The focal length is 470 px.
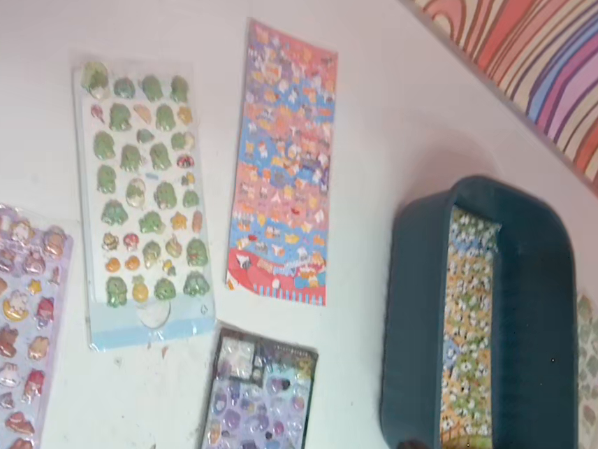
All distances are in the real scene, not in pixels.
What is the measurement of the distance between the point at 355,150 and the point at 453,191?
3.45 inches

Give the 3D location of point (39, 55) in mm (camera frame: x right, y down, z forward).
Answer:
(-181, -113, 293)

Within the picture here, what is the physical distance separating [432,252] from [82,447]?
1.002 feet

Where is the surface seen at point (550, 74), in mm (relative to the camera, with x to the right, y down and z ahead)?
(261, -157, 615)

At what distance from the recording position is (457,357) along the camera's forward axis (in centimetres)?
49.9

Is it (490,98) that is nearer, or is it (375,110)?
(375,110)

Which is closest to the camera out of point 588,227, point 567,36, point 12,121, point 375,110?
point 12,121

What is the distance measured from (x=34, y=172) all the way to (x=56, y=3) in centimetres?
12.2

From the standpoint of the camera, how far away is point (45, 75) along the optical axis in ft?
0.966

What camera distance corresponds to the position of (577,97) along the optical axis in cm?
63.3

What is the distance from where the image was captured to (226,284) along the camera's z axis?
0.368 metres

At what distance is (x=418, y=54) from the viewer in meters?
0.538

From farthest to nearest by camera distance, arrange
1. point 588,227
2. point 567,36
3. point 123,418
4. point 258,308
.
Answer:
point 588,227
point 567,36
point 258,308
point 123,418

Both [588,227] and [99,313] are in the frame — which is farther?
[588,227]

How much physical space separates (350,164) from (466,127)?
16.9 centimetres

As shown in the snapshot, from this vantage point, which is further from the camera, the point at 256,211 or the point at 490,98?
the point at 490,98

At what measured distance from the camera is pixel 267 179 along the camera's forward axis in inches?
15.87

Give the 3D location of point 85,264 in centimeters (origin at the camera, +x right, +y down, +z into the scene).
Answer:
(-14.7, 2.7, 30.0)

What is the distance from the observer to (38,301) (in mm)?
279

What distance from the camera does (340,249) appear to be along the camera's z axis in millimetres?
443

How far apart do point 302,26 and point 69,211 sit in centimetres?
27.2

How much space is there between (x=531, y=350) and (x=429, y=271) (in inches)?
6.48

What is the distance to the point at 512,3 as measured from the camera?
55.6 centimetres
